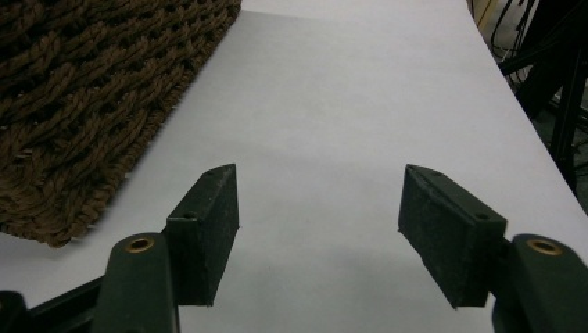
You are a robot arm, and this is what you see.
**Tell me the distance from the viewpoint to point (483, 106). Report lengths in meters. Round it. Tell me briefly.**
Estimated at 0.21 m.

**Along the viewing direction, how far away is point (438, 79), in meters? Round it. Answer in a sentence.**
It's roughly 0.23 m from the lens.

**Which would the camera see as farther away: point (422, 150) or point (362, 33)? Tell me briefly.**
point (362, 33)

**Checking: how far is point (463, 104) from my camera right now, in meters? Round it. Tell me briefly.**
Close to 0.21 m.

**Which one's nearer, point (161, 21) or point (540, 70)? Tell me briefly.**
Closer: point (161, 21)

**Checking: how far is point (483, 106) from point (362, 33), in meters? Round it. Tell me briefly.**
0.13 m or so.

